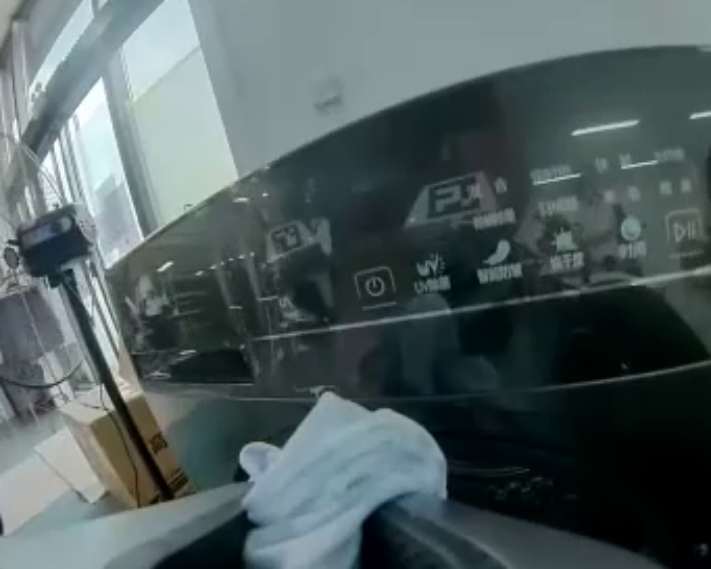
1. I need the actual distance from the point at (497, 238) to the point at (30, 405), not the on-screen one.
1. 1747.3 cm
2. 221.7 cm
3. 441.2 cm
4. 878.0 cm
3
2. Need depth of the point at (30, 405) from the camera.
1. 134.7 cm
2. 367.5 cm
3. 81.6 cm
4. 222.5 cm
4
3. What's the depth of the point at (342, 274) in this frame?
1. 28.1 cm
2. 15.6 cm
2
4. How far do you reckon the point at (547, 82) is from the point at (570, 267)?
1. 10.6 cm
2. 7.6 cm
2
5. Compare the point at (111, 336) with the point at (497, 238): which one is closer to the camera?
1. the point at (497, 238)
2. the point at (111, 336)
1
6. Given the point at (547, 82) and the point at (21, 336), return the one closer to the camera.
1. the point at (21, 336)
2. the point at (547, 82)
2
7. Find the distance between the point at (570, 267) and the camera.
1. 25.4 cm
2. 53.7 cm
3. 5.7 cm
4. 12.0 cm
4
